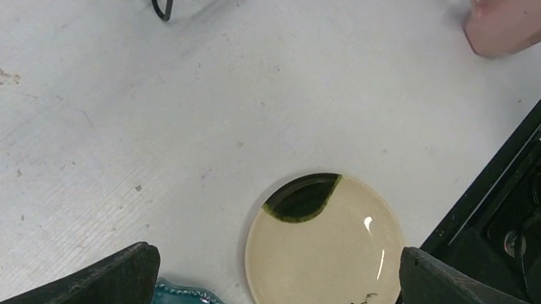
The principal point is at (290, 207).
[request] Measured from the camera, what are the coordinates of the cup along x forward, y left, z up? Please use mm.
[reply] (370, -217, 182)
